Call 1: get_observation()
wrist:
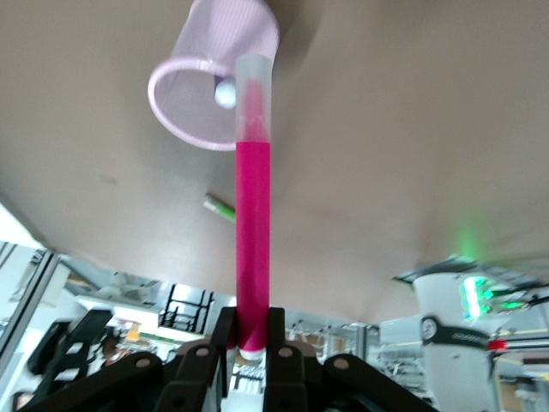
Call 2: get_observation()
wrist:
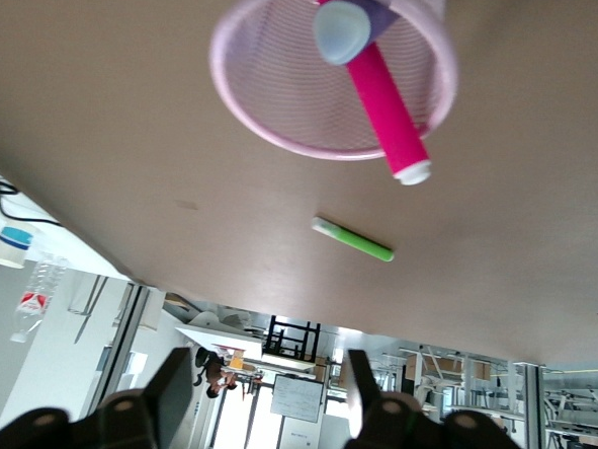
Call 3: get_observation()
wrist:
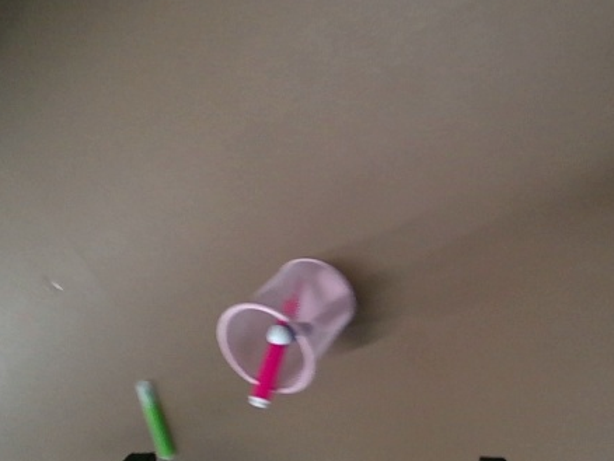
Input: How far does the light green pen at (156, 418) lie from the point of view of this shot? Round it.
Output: Approximately 74 cm.
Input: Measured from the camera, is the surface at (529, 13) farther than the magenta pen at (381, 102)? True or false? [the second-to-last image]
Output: True.
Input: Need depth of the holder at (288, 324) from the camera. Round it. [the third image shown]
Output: Approximately 45 cm.
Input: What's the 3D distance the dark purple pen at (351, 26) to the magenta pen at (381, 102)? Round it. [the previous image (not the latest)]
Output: Approximately 3 cm.
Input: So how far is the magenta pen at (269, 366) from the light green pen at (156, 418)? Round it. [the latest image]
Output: Approximately 35 cm.
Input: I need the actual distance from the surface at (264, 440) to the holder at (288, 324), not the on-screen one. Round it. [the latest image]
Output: Approximately 29 cm.
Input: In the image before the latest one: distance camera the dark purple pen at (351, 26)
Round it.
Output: Approximately 12 cm.
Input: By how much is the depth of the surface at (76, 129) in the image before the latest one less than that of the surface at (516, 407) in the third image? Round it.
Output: 7 cm.
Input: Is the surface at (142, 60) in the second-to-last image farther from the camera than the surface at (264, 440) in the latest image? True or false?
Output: False.
